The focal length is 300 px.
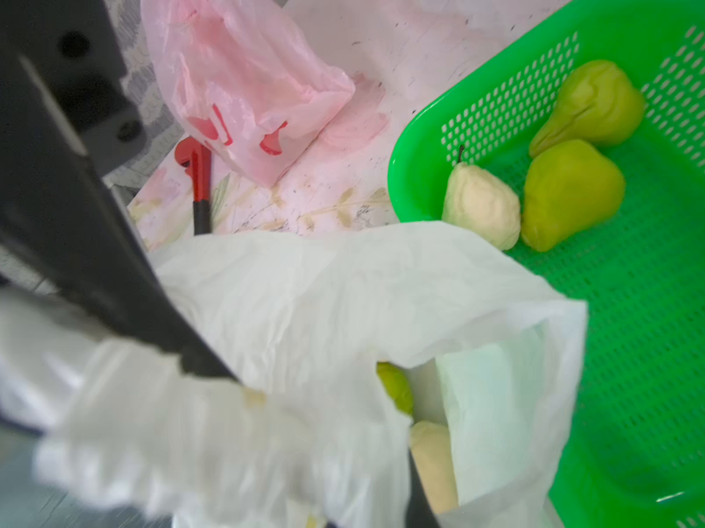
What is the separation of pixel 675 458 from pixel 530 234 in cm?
19.6

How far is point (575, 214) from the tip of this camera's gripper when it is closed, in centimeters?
23.4

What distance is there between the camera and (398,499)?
62 millimetres

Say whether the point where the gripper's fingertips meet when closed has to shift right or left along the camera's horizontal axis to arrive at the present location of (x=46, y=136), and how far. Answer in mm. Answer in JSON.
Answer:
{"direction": "left", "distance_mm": 54}

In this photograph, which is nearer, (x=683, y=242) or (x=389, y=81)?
(x=683, y=242)

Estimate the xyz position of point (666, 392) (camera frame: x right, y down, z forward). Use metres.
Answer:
(0.257, 0.098, 0.223)

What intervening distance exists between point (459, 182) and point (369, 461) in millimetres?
245

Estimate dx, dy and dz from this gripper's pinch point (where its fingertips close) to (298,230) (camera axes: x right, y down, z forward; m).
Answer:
(-0.079, -0.091, 0.308)

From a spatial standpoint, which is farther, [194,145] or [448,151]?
[194,145]

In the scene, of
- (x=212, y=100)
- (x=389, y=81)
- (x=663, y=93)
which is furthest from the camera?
(x=389, y=81)

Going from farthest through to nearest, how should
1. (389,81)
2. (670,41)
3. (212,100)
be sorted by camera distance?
(389,81), (212,100), (670,41)

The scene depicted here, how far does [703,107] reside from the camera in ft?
0.68

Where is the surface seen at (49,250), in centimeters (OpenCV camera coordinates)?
(-4.4, -0.2, 4.6)

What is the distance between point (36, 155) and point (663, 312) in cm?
36.5

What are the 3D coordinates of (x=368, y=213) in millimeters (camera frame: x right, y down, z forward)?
(22, -59, 365)

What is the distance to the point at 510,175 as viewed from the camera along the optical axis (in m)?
0.30

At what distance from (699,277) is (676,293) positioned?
0.02 m

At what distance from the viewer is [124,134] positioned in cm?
9.3

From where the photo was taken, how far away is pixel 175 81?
0.34 metres

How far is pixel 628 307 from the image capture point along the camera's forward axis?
0.792ft

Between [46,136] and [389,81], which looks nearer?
[46,136]

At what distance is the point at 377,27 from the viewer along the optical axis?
40.9 centimetres

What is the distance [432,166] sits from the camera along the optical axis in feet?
0.91

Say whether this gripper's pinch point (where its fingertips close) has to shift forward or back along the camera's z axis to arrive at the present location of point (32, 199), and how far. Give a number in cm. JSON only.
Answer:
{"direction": "back", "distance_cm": 5.0}

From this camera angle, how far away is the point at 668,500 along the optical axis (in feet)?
0.69

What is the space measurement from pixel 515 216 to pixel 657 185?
0.449 ft

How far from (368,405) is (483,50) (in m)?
0.41
